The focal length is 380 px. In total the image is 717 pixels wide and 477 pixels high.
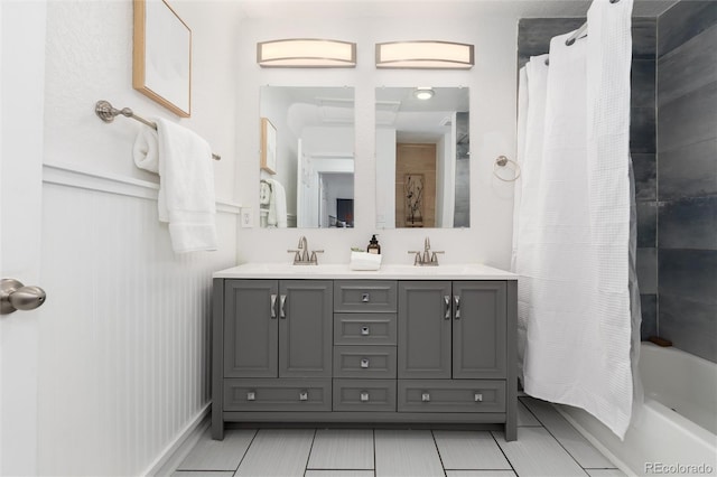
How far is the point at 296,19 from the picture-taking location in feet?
7.79

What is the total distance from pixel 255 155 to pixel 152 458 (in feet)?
5.52

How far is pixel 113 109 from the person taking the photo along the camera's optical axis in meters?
1.22

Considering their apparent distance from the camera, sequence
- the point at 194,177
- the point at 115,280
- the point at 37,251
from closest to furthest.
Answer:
1. the point at 37,251
2. the point at 115,280
3. the point at 194,177

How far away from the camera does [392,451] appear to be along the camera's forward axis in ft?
5.70

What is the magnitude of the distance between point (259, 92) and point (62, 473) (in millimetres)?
2086

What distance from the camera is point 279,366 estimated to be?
1839 mm

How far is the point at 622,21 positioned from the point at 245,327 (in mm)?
2108

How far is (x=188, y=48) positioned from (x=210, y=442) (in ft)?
6.11

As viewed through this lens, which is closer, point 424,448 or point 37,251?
point 37,251

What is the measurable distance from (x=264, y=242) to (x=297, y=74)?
3.57 feet

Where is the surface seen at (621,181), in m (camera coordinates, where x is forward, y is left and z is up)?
(1.53, -1.07, 0.23)

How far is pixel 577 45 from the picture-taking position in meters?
1.86

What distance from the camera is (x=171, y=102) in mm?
1597

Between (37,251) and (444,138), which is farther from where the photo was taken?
(444,138)

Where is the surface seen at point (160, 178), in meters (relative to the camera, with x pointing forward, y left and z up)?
(1.39, 0.73, 0.22)

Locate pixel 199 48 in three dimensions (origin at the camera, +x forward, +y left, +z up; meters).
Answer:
(1.90, 0.80, 0.96)

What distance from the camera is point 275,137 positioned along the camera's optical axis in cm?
239

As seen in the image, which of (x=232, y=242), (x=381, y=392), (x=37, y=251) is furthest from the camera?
(x=232, y=242)

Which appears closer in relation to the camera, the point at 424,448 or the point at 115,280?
the point at 115,280

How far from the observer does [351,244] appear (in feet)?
7.84

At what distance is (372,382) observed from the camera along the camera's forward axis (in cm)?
185

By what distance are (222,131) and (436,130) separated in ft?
4.23
